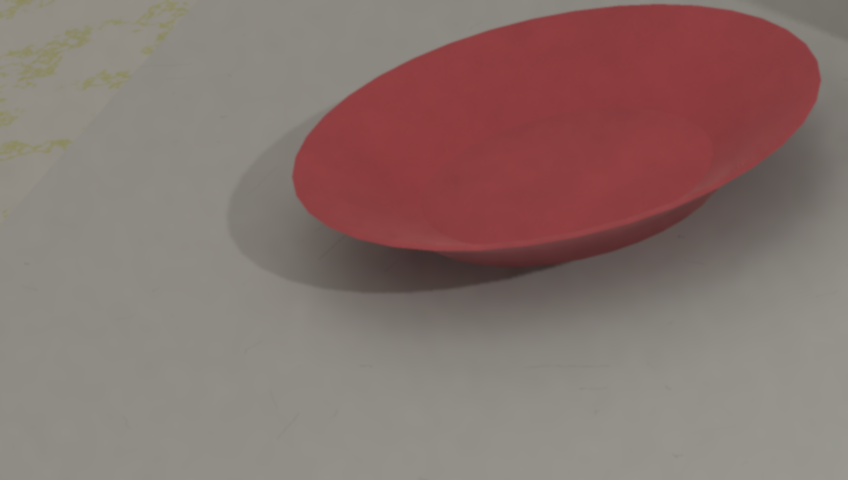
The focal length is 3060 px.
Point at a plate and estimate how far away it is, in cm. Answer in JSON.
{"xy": [557, 133], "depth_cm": 85.9}
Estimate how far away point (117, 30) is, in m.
3.281
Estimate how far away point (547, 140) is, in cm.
85.6
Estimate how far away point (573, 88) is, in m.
0.874
